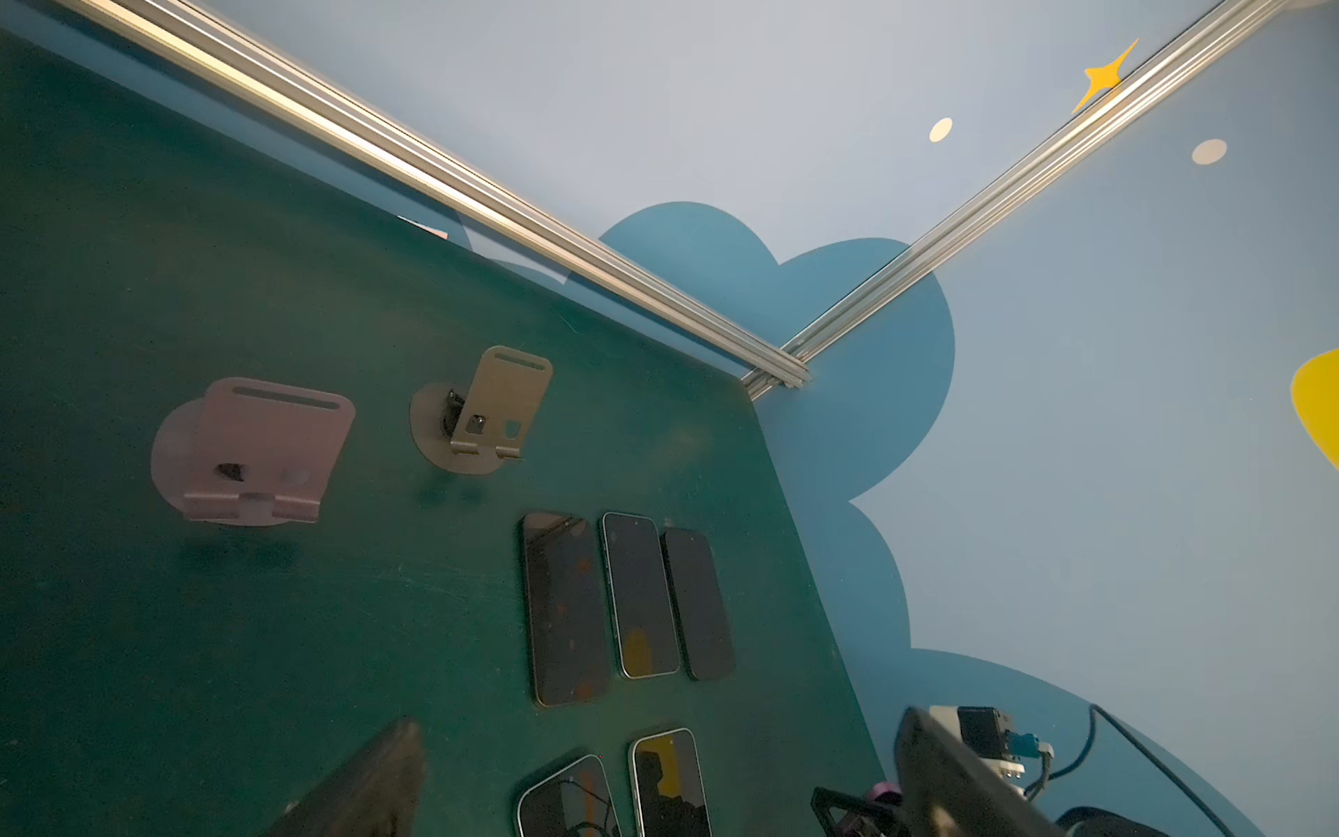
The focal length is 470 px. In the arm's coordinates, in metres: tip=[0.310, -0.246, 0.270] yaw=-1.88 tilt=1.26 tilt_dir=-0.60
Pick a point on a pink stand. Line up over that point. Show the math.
Pink stand: at (260, 448)
Spot straight below the gripper: (322, 827)
Error right in the picture ≈ -0.096 m
Error up in the picture ≈ 0.131 m
Picture right, in the arm's axes = (cos(yaw), sin(yaw)) = (cos(-1.88), sin(-1.88)) = (-0.304, -0.953)
Picture up, in the arm's axes = (-sin(yaw), cos(yaw)) = (0.953, -0.304)
Move = error right · picture right + error up · picture up = -0.096 · (-0.304, -0.953) + 0.131 · (0.953, -0.304) = (0.154, 0.052) m
Target = tip + move = (0.310, -0.246) + (0.154, 0.052) = (0.464, -0.194) m
Length of the move = √(0.154² + 0.052²) = 0.163 m
Lined up before the move (within 0.02 m)? 0.163 ≥ 0.02, so no
